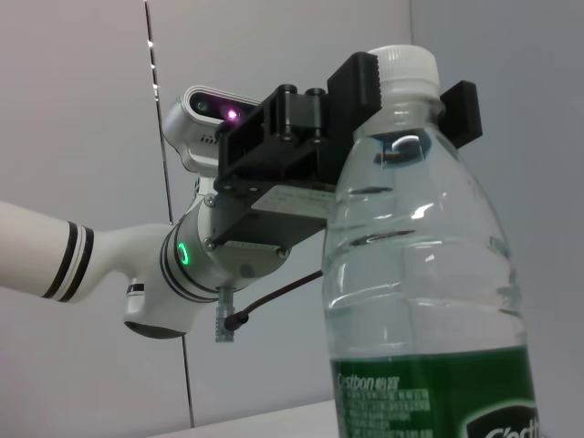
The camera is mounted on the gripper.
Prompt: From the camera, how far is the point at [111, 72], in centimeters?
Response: 70.0

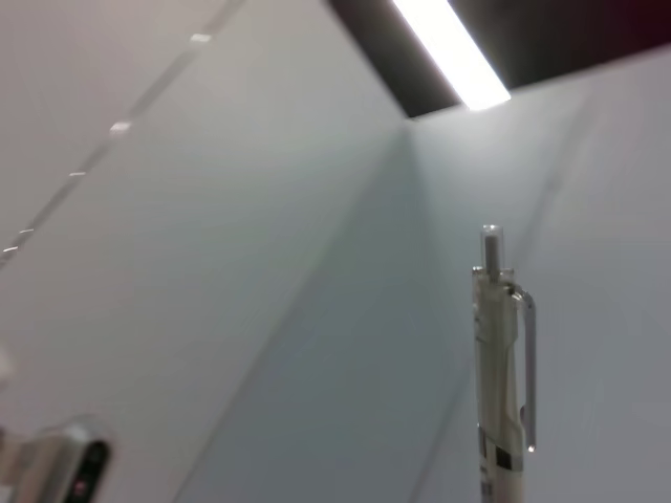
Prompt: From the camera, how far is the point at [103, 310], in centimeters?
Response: 84.2

